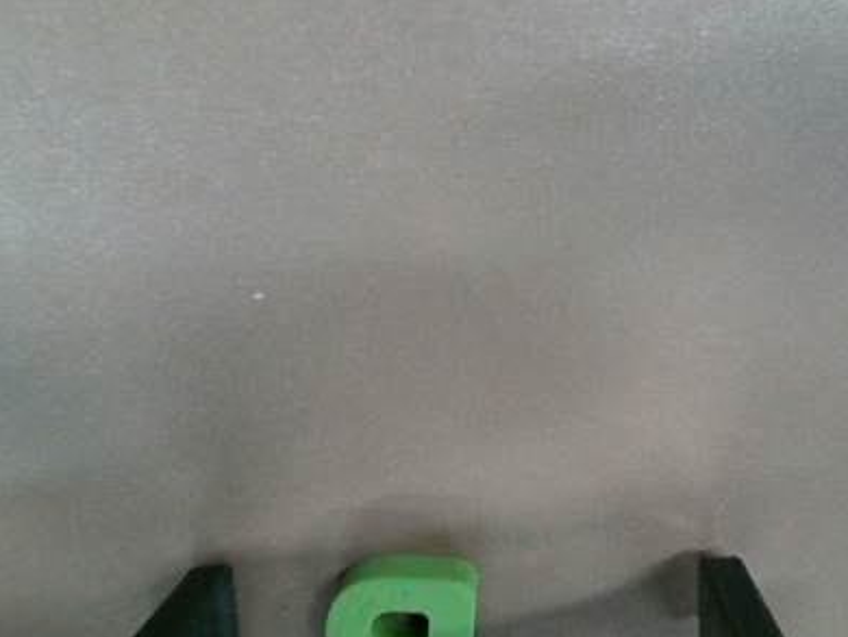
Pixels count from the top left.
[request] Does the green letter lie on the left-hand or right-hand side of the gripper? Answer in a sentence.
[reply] In this image, the green letter sits on the gripper's left.
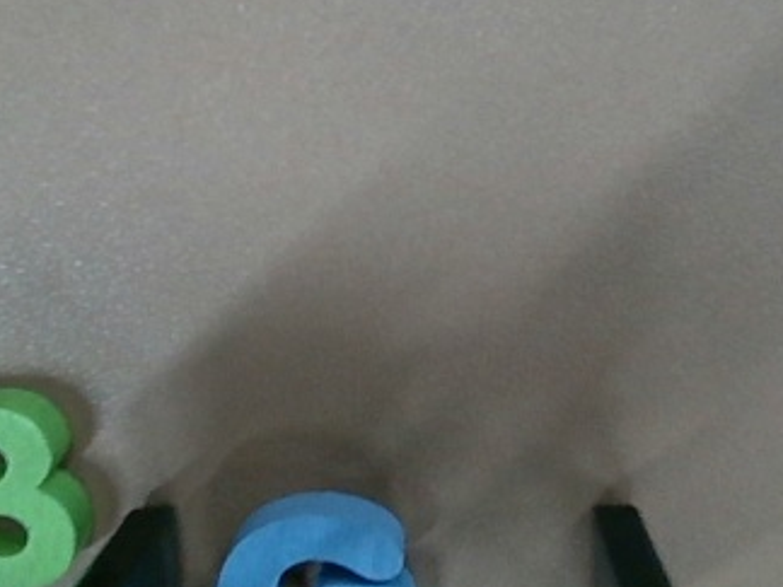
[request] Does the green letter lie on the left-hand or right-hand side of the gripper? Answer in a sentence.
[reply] In this image, the green letter sits on the gripper's left.
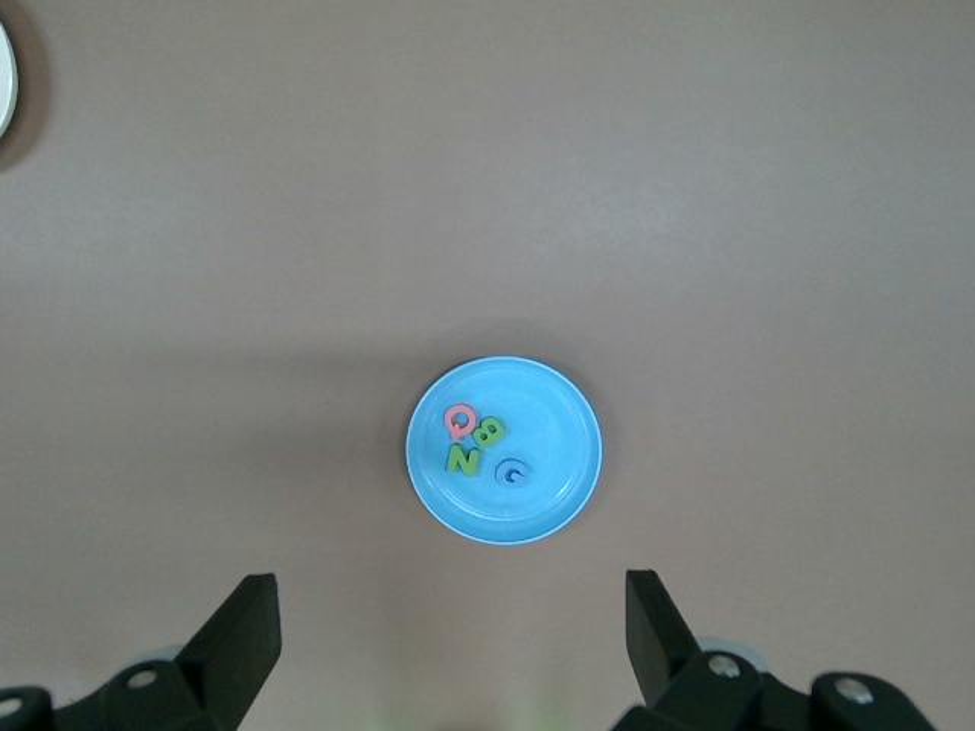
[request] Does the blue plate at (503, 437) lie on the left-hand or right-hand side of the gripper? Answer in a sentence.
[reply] In this image, the blue plate sits on the gripper's right.
